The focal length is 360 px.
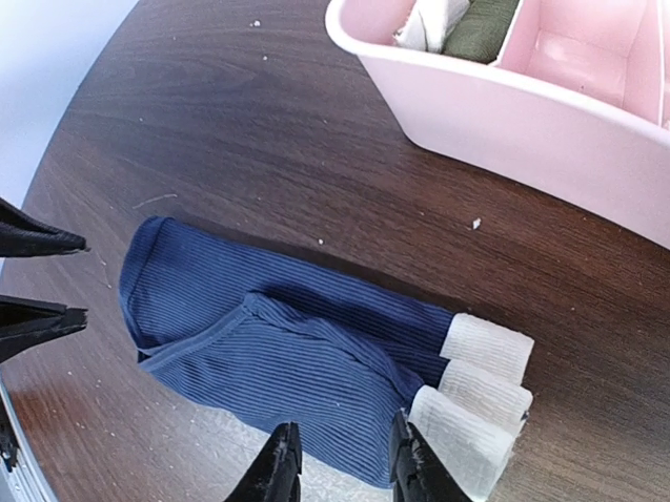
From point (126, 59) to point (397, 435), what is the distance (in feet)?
1.61

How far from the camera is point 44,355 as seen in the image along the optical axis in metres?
0.28

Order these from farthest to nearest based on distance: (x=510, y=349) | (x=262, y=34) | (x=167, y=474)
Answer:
(x=262, y=34), (x=167, y=474), (x=510, y=349)

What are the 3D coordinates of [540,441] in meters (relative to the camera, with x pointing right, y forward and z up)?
(0.090, 0.123, -0.084)

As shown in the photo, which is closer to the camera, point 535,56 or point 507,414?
point 507,414

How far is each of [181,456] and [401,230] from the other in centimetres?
19.5

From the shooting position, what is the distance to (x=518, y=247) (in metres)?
0.15

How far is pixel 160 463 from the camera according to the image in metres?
0.20

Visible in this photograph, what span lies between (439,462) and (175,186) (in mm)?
246

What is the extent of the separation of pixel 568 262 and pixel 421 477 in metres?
0.12

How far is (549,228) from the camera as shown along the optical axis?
0.472ft

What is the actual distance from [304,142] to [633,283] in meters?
0.19

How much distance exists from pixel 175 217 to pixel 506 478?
9.99 inches

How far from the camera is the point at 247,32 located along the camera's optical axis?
0.866ft

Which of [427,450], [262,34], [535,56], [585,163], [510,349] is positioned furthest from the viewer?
[262,34]

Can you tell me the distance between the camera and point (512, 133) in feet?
0.37

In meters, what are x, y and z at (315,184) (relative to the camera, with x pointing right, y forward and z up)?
(-0.011, 0.197, 0.037)

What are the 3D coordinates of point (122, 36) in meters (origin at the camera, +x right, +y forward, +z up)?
(-0.316, 0.396, 0.317)

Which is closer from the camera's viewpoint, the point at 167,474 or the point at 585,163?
the point at 585,163

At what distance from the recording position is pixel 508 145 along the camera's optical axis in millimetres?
121

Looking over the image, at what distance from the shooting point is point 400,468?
7.9cm

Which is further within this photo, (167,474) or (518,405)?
(167,474)

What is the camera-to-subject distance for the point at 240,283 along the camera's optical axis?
18.9cm
